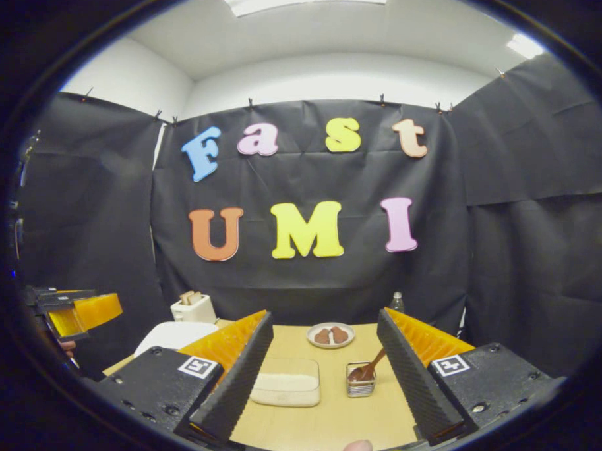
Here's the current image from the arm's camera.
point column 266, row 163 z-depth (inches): 43.1
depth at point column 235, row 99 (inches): 48.5
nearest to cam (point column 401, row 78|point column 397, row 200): point column 397, row 200
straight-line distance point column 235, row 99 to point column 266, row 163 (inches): 29.3
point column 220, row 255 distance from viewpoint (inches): 41.1
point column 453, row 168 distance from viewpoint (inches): 39.0
